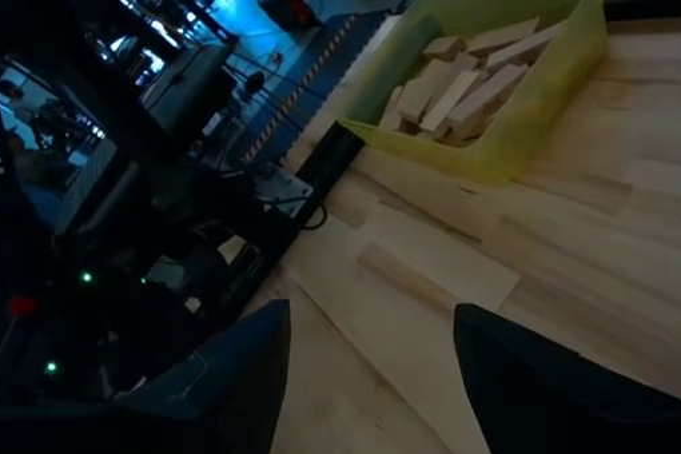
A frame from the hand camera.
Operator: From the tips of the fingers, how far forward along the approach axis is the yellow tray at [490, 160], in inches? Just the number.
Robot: 10.5
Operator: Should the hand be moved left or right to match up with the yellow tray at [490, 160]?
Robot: right
